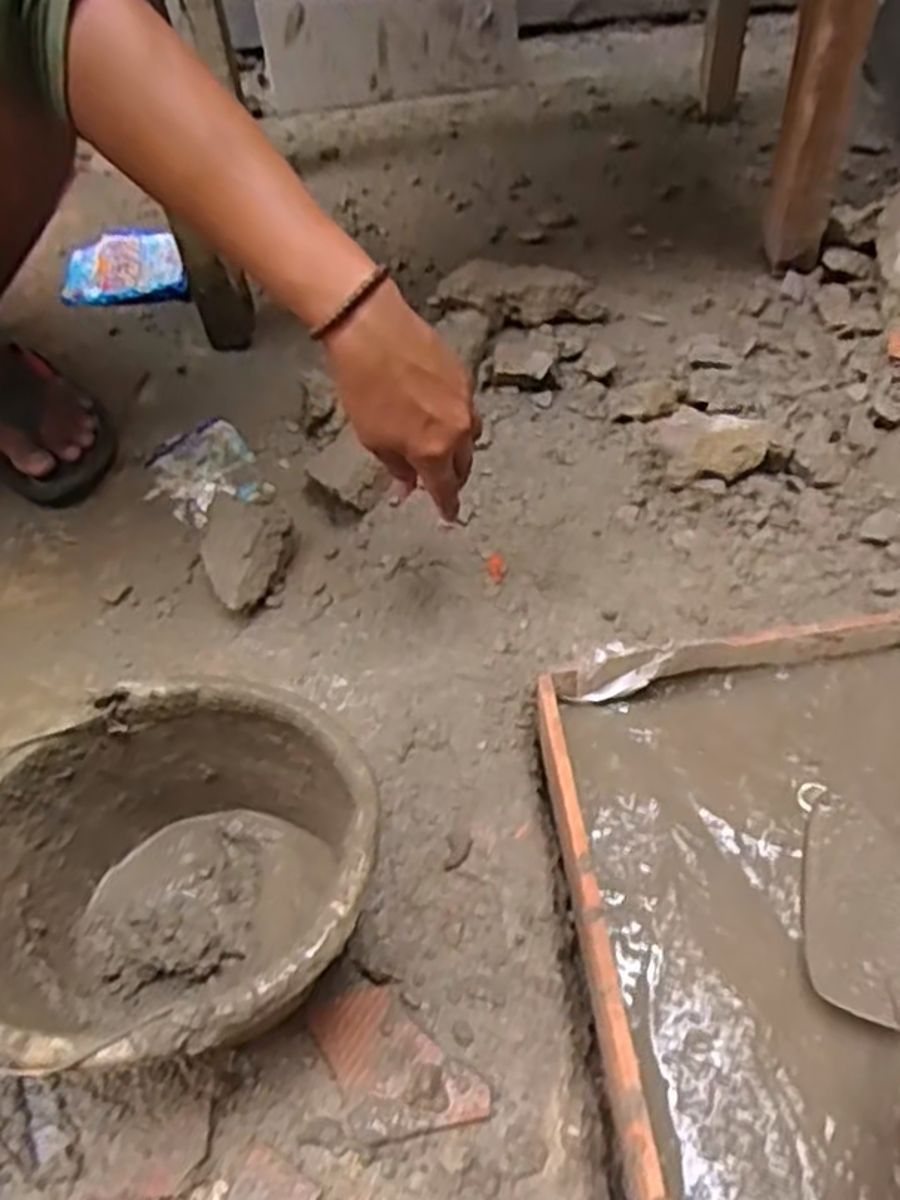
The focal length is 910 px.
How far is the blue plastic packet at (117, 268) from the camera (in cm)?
103.5
